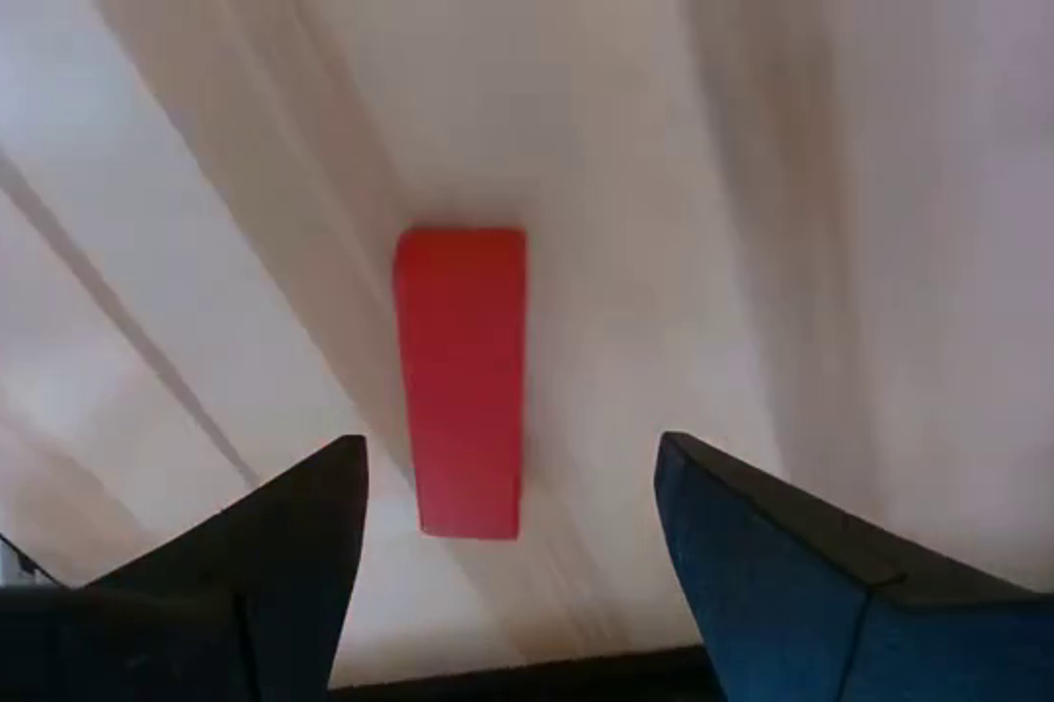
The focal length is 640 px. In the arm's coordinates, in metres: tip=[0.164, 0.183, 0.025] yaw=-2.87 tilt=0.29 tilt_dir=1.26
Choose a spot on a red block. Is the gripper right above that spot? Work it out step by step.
Red block: pixel (457, 264)
Going straight down, the gripper lands at: (526, 382)
Offset right in the picture: about -0.014 m
Offset up in the picture: about 0.026 m
Picture right, in the arm's axes = (cos(yaw), sin(yaw)) = (cos(-2.87), sin(-2.87)) = (-0.963, -0.268)
Picture up, in the arm's axes = (-sin(yaw), cos(yaw)) = (0.268, -0.963)
Move = offset right * picture right + offset up * picture up = -0.014 * (-0.963, -0.268) + 0.026 * (0.268, -0.963) = (0.020, -0.021) m
Goal = tip + move = (0.164, 0.183) + (0.020, -0.021) = (0.184, 0.162) m
Length of the move = sqrt(0.020^2 + (-0.021)^2) = 0.029 m
Lined up (within 0.02 m)? 0.029 >= 0.02, so no
